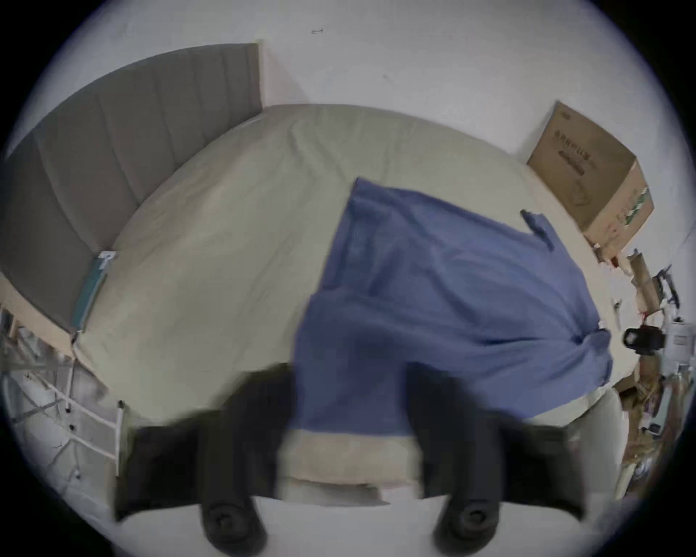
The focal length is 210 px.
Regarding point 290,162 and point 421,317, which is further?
point 290,162

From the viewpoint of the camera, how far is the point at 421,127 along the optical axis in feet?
2.12

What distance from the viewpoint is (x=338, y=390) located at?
0.17 m

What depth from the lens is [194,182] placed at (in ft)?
1.09

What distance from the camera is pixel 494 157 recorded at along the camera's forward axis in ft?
2.06

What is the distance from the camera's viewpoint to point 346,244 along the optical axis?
26.4 cm

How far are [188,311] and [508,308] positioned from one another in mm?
414

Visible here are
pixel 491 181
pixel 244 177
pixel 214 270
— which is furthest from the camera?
pixel 491 181

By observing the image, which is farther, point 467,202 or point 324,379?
point 467,202

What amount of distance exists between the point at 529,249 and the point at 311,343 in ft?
1.49

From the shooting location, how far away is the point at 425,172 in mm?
408

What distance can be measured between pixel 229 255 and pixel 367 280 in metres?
0.18

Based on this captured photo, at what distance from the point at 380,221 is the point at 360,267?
0.09 metres

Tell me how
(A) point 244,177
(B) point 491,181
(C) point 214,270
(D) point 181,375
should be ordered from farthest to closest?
(B) point 491,181
(A) point 244,177
(C) point 214,270
(D) point 181,375

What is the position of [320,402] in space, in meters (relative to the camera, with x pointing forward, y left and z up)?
(0.164, 0.025, -0.111)

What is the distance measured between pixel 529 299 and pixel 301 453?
37.9 cm

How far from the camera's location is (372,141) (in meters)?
0.47

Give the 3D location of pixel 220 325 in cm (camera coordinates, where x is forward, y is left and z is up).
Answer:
(19.3, 13.8, -4.9)

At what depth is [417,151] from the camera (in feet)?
1.55

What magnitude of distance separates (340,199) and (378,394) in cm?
27.9

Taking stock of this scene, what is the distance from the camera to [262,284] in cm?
22.4

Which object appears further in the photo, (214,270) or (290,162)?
(290,162)

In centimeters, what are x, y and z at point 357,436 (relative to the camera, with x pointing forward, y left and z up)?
(15.1, -0.8, -14.1)
